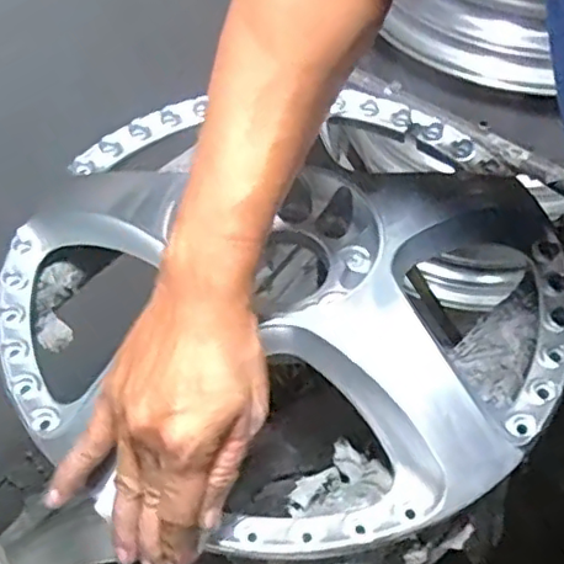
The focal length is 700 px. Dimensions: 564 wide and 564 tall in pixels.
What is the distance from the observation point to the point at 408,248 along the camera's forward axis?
0.49 m

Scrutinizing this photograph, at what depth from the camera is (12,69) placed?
73.1 cm

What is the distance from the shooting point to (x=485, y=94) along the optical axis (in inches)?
33.74

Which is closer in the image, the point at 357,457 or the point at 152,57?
the point at 357,457

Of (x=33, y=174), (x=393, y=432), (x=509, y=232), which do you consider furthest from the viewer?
(x=33, y=174)

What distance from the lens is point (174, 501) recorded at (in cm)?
36.8

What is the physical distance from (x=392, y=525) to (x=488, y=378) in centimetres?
13.4

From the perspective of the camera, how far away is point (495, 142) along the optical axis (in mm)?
647

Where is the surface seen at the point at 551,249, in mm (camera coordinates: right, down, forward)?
(204, -25, 536)

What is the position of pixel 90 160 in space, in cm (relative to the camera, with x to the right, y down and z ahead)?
(-16.3, -10.3, 59.6)

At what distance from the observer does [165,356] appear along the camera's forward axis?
36.7cm

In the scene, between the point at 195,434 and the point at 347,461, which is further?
the point at 347,461

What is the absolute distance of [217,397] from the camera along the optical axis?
361 mm

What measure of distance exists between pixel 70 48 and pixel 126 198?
274 millimetres

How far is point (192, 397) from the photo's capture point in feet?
1.18

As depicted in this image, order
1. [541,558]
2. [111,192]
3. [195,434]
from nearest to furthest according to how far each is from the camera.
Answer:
[195,434]
[111,192]
[541,558]

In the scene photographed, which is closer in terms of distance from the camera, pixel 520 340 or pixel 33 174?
pixel 520 340

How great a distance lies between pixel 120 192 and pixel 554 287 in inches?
13.85

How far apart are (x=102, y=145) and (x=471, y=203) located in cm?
31.0

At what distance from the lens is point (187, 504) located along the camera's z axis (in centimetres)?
36.7

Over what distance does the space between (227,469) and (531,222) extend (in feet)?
1.01

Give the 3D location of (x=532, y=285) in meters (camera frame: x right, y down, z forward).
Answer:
(0.187, 0.002, 0.528)

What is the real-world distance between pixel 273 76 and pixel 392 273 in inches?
6.78
